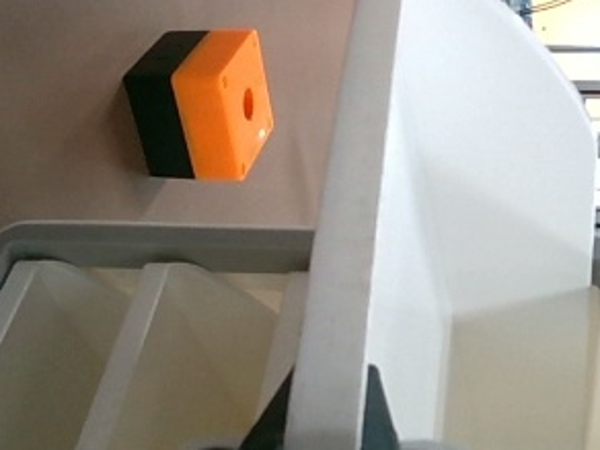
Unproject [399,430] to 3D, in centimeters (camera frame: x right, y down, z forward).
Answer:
(1.7, 3.4, 13.7)

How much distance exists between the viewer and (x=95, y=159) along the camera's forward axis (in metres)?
0.469

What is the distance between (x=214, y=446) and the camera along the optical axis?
130 millimetres

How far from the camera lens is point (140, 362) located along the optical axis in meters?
0.343

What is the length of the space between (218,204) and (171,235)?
0.276 meters

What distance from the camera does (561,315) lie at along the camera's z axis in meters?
0.320

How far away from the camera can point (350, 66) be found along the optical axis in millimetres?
172

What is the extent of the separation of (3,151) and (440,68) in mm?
245

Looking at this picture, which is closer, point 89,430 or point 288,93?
point 89,430

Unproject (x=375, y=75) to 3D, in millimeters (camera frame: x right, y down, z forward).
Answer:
(16, -32, 169)

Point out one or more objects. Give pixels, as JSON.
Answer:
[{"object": "drawer", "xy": [397, 247]}]

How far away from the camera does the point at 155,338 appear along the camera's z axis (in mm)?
353

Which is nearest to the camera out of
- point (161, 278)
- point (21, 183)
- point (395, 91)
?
point (395, 91)

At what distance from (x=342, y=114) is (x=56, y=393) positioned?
0.855 ft

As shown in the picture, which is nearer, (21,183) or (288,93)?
(21,183)

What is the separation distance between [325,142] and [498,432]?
0.643m

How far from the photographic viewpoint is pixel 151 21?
520 mm

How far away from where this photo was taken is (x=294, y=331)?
1.086ft
